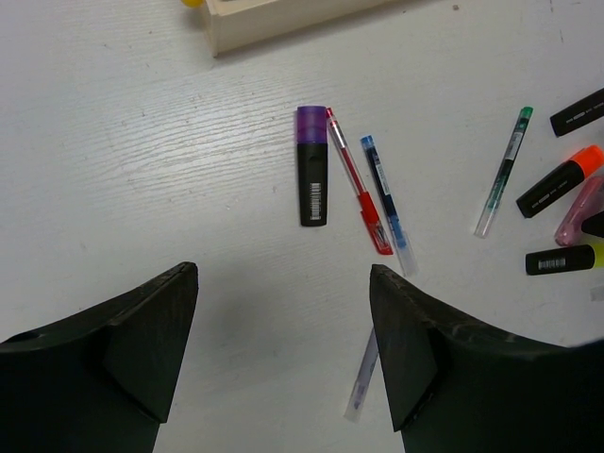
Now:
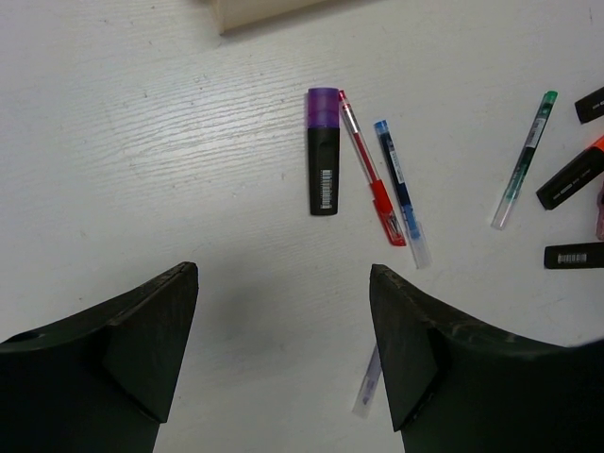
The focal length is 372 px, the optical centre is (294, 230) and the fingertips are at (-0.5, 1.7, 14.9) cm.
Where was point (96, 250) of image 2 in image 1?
[96, 262]
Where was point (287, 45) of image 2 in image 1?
[277, 66]
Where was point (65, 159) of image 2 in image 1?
[66, 175]
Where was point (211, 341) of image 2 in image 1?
[209, 347]
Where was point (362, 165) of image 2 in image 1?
[350, 178]
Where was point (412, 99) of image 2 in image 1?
[396, 115]
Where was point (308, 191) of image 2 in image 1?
[299, 203]
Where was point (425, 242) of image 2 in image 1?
[411, 250]
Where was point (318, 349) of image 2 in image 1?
[310, 355]
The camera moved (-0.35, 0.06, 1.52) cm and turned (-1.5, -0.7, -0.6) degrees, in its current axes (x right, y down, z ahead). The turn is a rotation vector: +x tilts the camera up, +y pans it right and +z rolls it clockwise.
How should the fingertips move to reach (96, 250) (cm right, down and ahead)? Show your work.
Same point in image 1: (96, 262)
Lens distortion: small
Corrected for the turn = (96, 262) rotated by (1.5, 0.7, 0.6) degrees = (102, 250)
Shift in x = 102 − 96 = 6 px, too small to triangulate
Estimated depth ≈ 29.4 cm
Right of the camera ≈ -15.8 cm
Down from the camera ≈ 1.6 cm
Offset = (right, down, depth) − fingertips = (-15.8, 1.6, 29.4) − (-0.5, 1.7, 14.9) = (-15.3, -0.1, 14.5) cm
Between the fingers? no
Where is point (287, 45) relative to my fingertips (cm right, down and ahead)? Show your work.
Same point in image 1: (277, 66)
Lens distortion: small
Corrected for the turn = (277, 66) rotated by (1.5, 0.7, 0.6) degrees = (283, 54)
Shift in y = 54 − 45 = 9 px, too small to triangulate
Estimated depth ≈ 30.6 cm
Right of the camera = (x − centre x) × depth ÷ focal length = (287 − 294) × 30.6 ÷ 372 = -0.6 cm
Down from the camera = (y − centre y) × depth ÷ focal length = (45 − 230) × 30.6 ÷ 372 = -15.2 cm
Offset = (right, down, depth) − fingertips = (-0.6, -15.2, 30.6) − (-0.5, 1.7, 14.9) = (-0.1, -16.9, 15.7) cm
Between the fingers? no
